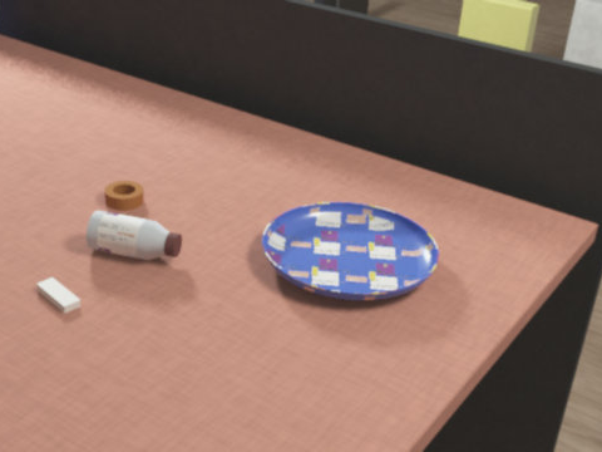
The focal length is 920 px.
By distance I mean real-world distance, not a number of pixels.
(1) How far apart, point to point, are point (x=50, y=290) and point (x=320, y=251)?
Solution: Approx. 13.5 inches
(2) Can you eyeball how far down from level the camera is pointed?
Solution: Approx. 30°
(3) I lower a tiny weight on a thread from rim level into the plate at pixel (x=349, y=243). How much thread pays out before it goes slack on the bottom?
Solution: Approx. 0.8 inches
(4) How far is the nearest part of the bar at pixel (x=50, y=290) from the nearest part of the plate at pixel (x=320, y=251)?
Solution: Approx. 9.2 inches
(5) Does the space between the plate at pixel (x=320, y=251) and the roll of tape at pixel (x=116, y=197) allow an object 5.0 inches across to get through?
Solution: Yes
